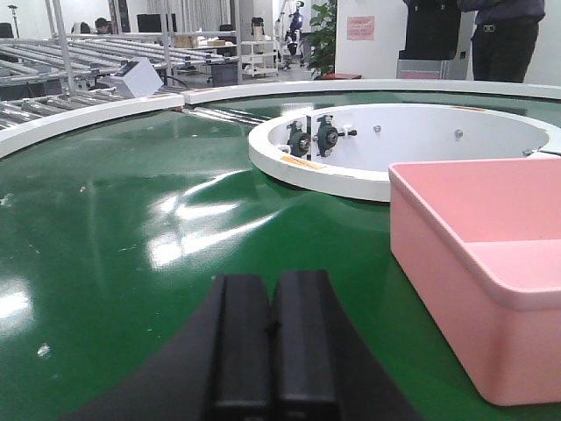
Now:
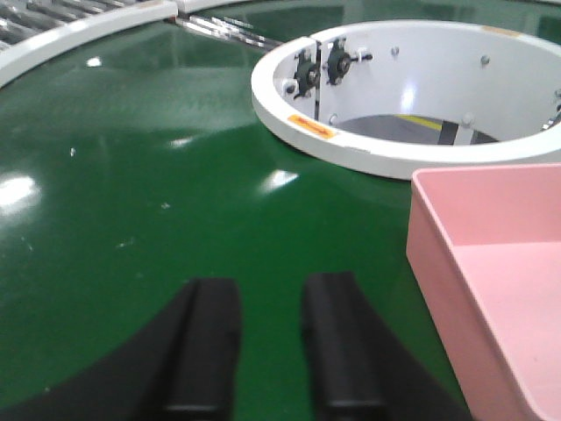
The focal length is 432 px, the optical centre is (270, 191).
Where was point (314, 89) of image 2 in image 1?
[305, 155]
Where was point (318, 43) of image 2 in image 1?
[308, 117]
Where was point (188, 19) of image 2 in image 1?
[192, 109]
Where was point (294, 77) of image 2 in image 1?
[287, 143]
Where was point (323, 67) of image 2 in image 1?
[313, 140]
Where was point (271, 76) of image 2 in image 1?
[266, 135]
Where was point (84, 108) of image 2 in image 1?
[95, 162]
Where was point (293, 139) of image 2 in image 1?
[286, 176]
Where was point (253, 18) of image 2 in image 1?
[252, 110]
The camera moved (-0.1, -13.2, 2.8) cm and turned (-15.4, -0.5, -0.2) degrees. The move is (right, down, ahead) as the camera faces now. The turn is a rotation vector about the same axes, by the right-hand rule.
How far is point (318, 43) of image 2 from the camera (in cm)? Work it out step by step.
Same point in image 1: (308, 117)
Lens distortion: small
With the camera's turn undone = (308, 117) rotated by (15.4, 0.5, 0.2) degrees = (316, -12)
Parallax in y = -12 - 43 = -55 px
Pixels from centre = -12 - 191 = -203 px
Depth = (focal length * move down - pixels from centre * move ahead) / parallax = (432 * (-13.2) - (-203) * 2.8) / (-55) = (-5702.4 - (-568.4)) / (-55) = -5134 / (-55) = 93.3 cm
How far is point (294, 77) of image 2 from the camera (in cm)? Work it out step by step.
Same point in image 1: (287, 143)
Lens distortion: small
With the camera's turn undone = (287, 143) rotated by (15.4, 0.5, 0.2) degrees = (293, 19)
Parallax in y = 19 - 77 = -58 px
Pixels from centre = 19 - 191 = -172 px
Depth = (focal length * move down - pixels from centre * move ahead) / parallax = (432 * (-13.2) - (-172) * 2.8) / (-58) = (-5702.4 - (-481.6)) / (-58) = -5220.8 / (-58) = 90.0 cm
